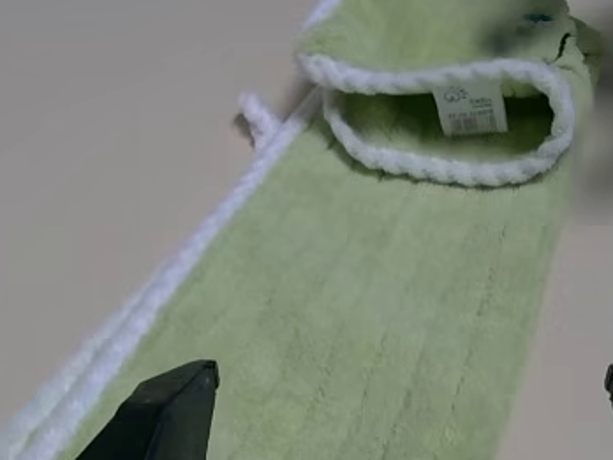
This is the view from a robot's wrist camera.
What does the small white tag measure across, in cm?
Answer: 2.6 cm
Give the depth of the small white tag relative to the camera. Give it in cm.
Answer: 27.9 cm
